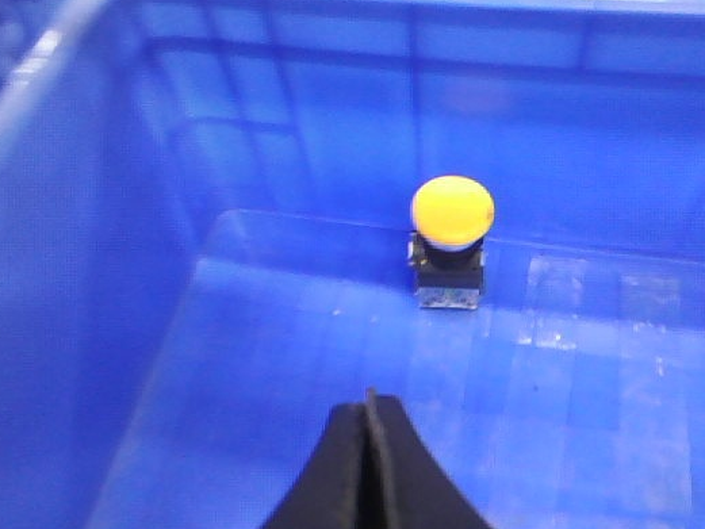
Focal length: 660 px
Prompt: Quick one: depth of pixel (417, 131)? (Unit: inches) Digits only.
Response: 12.3

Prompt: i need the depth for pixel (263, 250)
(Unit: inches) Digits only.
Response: 15.2

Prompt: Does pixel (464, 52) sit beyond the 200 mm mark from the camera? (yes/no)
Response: Yes.

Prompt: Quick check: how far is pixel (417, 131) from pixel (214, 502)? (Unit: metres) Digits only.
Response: 0.200

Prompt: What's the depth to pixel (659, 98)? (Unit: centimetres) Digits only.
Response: 26.6

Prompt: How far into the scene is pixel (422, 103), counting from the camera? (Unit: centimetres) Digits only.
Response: 29.8

